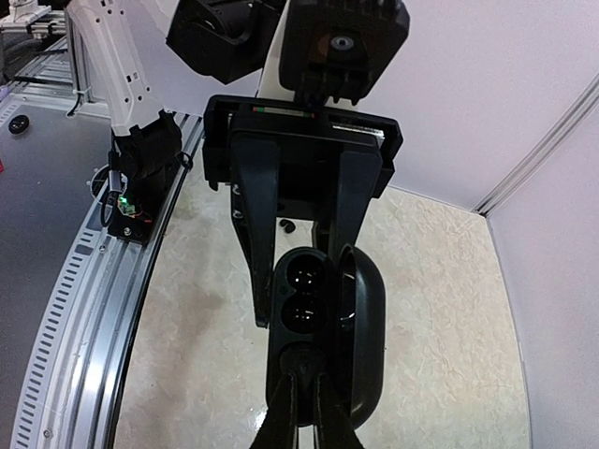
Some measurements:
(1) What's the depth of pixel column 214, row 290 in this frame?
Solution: 43.5 centimetres
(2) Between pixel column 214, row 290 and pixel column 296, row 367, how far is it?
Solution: 36.3 centimetres
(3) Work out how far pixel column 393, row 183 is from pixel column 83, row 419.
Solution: 75.4 centimetres
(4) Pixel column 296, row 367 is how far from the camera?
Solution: 9.6 centimetres
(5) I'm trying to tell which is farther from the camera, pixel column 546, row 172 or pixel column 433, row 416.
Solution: Pixel column 546, row 172
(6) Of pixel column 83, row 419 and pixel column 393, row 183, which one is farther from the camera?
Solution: Pixel column 393, row 183
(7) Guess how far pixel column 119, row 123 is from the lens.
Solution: 34.3 centimetres
